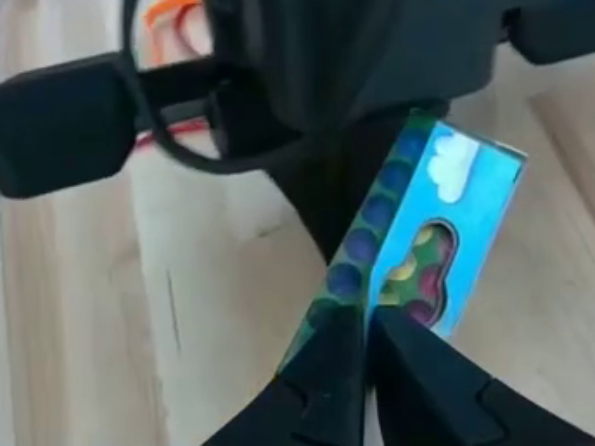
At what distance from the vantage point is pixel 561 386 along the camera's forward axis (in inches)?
7.02

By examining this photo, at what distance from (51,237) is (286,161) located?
158mm

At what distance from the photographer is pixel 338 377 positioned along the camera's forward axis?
2.92 inches

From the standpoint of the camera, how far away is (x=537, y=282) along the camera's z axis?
0.634 feet

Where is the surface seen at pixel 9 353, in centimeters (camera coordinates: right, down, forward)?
(-13.2, 6.0, 26.1)

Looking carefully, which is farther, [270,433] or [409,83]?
[409,83]

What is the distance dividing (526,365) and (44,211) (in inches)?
9.22

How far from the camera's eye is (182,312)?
0.781 ft

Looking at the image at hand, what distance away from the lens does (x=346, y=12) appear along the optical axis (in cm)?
11.6

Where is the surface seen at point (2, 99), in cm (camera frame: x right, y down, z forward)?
(-7.8, -3.3, 15.4)

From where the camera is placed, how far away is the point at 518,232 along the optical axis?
0.202m

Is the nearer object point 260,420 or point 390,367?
point 260,420

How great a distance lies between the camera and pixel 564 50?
17.4cm

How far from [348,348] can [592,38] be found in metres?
0.146

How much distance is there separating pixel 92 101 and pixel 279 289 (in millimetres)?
105

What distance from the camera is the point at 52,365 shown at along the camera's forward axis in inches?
9.86

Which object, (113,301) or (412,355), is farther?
(113,301)

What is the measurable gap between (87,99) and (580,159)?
16.9 centimetres

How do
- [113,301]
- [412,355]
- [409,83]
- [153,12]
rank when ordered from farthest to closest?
[153,12], [113,301], [409,83], [412,355]

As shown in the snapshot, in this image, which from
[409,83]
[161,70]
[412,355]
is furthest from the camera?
[161,70]

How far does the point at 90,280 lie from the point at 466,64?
199mm

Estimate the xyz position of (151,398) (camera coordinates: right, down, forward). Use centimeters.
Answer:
(-5.9, 7.1, 22.8)

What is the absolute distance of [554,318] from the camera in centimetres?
18.7
